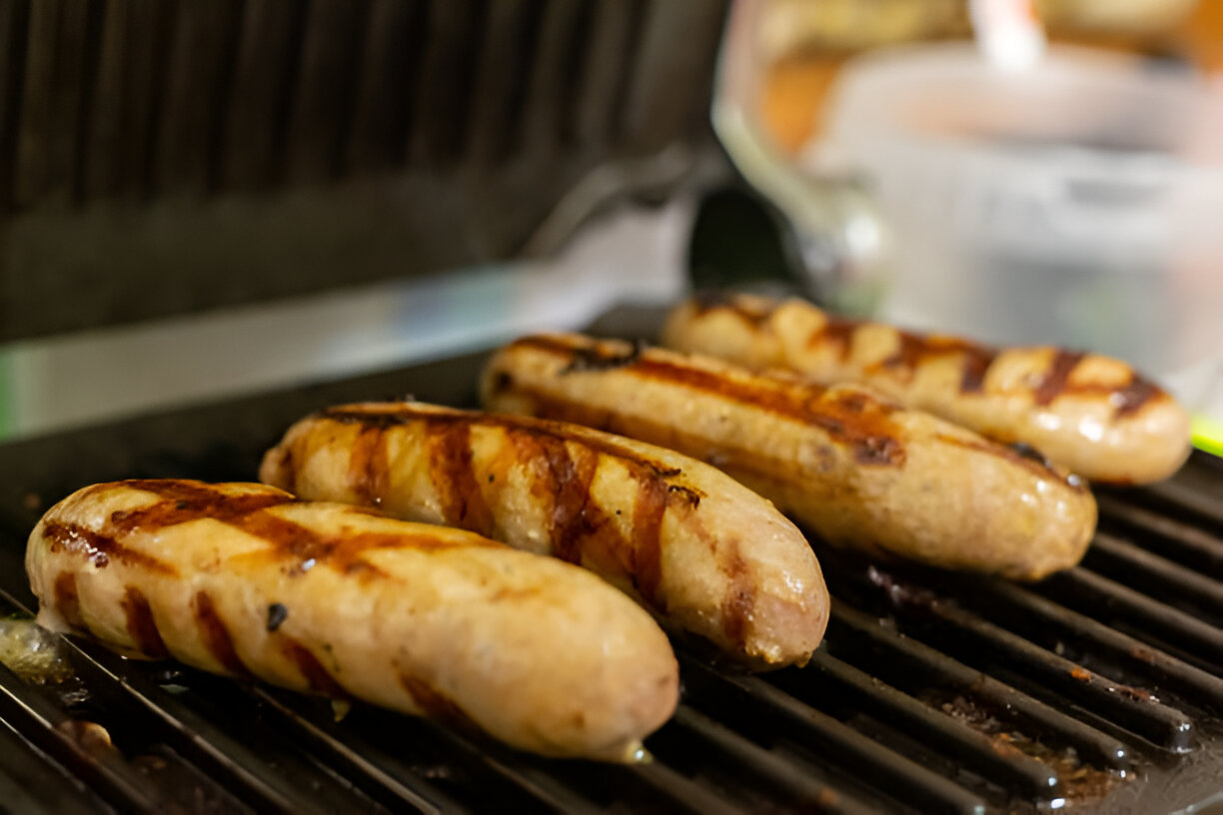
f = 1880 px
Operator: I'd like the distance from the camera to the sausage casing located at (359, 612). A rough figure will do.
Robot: roughly 307 millimetres
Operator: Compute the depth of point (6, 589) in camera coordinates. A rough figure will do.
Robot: roughly 350 millimetres
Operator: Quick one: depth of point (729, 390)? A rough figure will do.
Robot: roughly 387 millimetres
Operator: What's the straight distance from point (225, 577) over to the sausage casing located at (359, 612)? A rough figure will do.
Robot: roughly 26 millimetres
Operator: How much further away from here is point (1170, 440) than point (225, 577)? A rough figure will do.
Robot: roughly 80 millimetres
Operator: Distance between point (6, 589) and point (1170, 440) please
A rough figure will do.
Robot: roughly 238 millimetres
